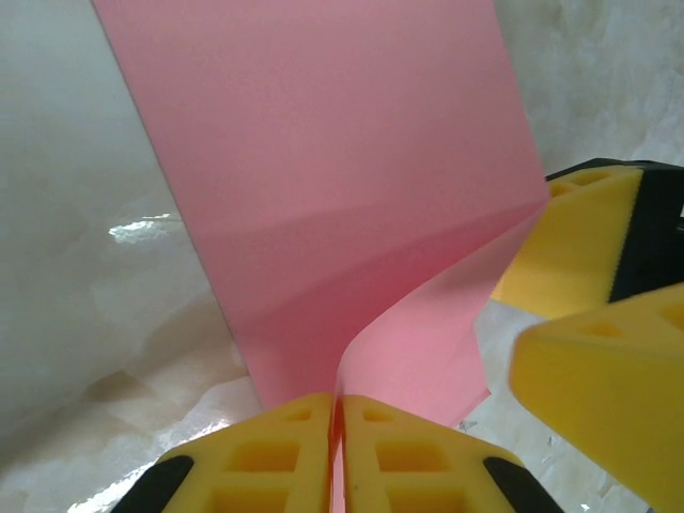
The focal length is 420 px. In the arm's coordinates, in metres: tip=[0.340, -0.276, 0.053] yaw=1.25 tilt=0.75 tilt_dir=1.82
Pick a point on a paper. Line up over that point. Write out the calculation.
Paper: pixel (343, 143)
Where the gripper would land: (259, 368)
Offset right in the image ≈ 0.030 m
Offset up in the image ≈ 0.068 m
Image right, in the arm's axes = (cos(yaw), sin(yaw)) = (cos(1.25), sin(1.25)) = (0.315, 0.949)
Image up, in the arm's axes = (-sin(yaw), cos(yaw)) = (-0.949, 0.315)
Move = offset right · image right + offset up · image up = 0.030 · (0.315, 0.949) + 0.068 · (-0.949, 0.315) = (-0.055, 0.050) m
Goal = tip + move = (0.340, -0.276) + (-0.055, 0.050) = (0.285, -0.226) m
Length of the move = √((-0.055)² + 0.050²) = 0.074 m
Lined up before the move (within 0.02 m)? 0.074 ≥ 0.02, so no
